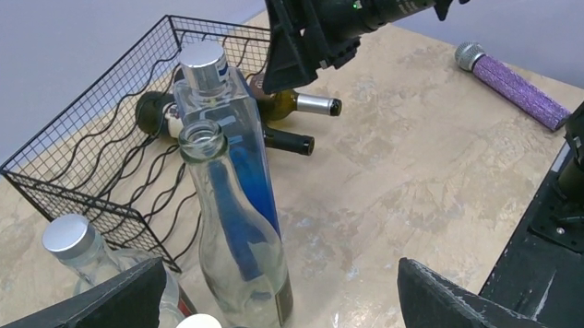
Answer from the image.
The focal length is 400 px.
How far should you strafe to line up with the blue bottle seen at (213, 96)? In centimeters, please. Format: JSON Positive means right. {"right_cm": -5.9}
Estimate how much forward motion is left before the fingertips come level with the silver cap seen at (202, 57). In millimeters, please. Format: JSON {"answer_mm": 187}
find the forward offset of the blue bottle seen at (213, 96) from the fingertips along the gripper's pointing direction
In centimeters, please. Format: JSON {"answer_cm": 18.0}
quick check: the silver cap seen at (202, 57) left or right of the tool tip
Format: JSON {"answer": "left"}
